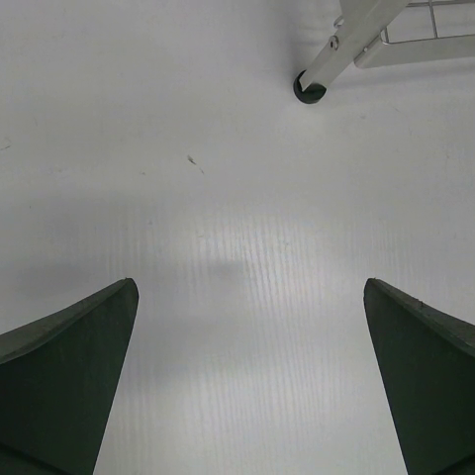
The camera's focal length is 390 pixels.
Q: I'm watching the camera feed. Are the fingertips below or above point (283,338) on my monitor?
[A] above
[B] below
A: [A]
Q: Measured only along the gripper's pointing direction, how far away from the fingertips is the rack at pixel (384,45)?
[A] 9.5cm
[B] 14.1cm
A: [B]
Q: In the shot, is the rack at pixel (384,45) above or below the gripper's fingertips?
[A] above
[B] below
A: [A]
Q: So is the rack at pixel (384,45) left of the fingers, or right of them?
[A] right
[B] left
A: [A]
